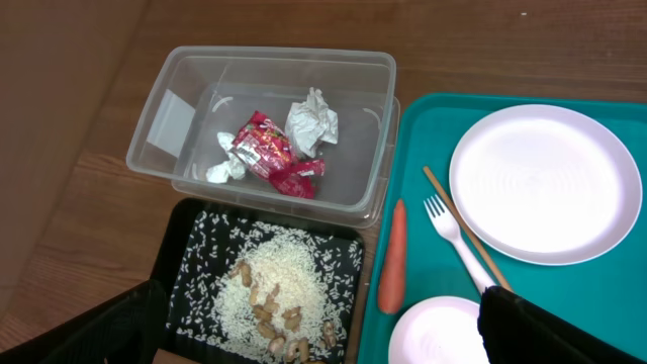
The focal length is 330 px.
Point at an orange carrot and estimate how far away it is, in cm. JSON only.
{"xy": [391, 288], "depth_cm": 36.0}
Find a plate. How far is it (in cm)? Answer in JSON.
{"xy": [547, 186], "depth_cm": 37.1}
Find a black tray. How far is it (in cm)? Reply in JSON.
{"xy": [178, 344], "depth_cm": 42.6}
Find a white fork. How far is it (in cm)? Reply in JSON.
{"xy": [443, 221], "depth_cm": 38.4}
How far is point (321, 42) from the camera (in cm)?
52.0
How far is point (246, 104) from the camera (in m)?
0.506
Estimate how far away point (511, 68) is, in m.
0.430
